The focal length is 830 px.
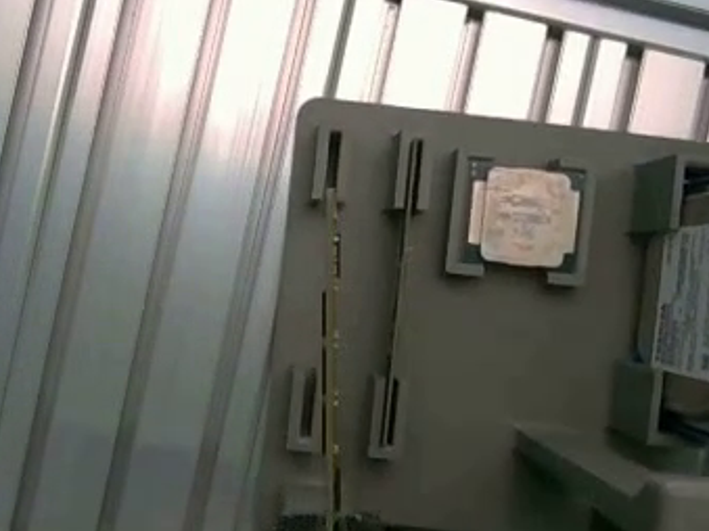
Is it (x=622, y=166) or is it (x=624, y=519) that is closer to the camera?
(x=624, y=519)

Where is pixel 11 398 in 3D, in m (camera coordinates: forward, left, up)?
(0.371, 0.160, -0.062)

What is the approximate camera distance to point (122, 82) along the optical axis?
0.381 meters

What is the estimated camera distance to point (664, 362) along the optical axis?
362 mm

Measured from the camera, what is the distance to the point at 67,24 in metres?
0.378

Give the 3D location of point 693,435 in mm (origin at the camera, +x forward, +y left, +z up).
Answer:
(350, -140, -71)

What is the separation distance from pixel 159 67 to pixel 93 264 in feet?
0.320

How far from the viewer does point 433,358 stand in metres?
0.386

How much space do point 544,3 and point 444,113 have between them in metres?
0.075

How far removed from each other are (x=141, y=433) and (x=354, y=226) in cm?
13.9

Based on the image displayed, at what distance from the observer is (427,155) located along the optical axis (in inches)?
14.43

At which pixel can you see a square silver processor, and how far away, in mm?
(528,216), 379 mm

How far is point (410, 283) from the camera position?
1.265 ft

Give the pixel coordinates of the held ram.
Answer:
[333, 381]

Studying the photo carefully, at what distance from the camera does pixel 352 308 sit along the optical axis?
15.04 inches

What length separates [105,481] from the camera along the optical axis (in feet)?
1.230

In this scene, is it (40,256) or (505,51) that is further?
(505,51)

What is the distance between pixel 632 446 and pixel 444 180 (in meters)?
0.153
